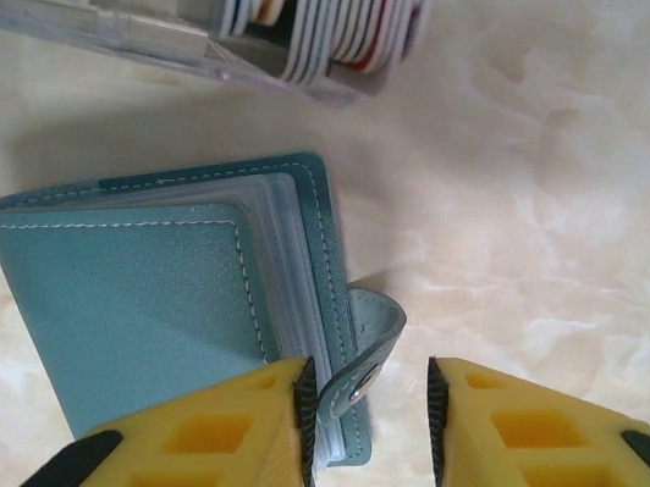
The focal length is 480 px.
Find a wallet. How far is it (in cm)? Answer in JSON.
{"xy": [163, 284], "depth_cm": 10.6}
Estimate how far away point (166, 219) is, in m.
0.100
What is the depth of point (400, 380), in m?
0.151
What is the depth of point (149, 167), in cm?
12.5
